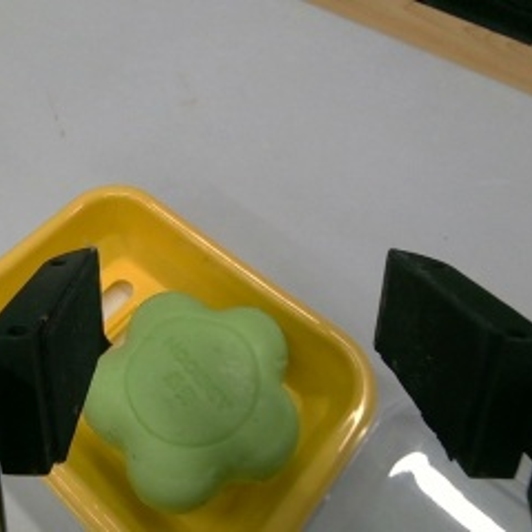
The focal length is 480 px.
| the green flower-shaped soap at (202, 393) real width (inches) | 2.4 |
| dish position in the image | (318, 366) |
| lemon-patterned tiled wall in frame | N |
